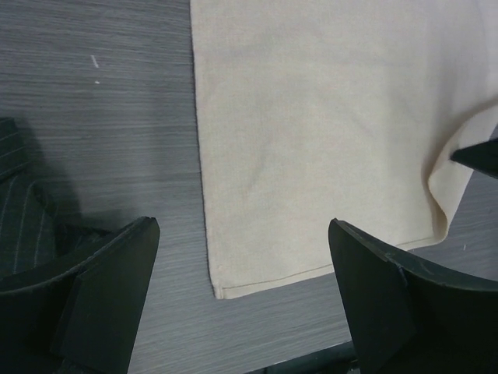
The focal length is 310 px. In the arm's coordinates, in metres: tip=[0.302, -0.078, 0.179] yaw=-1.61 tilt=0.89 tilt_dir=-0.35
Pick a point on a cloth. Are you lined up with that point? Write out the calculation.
Cloth: pixel (338, 105)
Spot straight below the gripper: (184, 200)
Error right in the picture ~ 0.180 m
Error up in the picture ~ 0.107 m
Picture right, in the arm's axes = (cos(yaw), sin(yaw)) = (cos(-1.61), sin(-1.61)) = (-0.039, -0.999)
Picture up, in the arm's axes = (-sin(yaw), cos(yaw)) = (0.999, -0.039)
Move = error right * picture right + error up * picture up = 0.180 * (-0.039, -0.999) + 0.107 * (0.999, -0.039) = (0.100, -0.184) m
Goal = tip + move = (0.302, -0.078) + (0.100, -0.184) = (0.402, -0.262) m
Distance to move = sqrt(0.100**2 + (-0.184)**2) = 0.209 m
Lined up (within 0.02 m)? 0.209 >= 0.02, so no
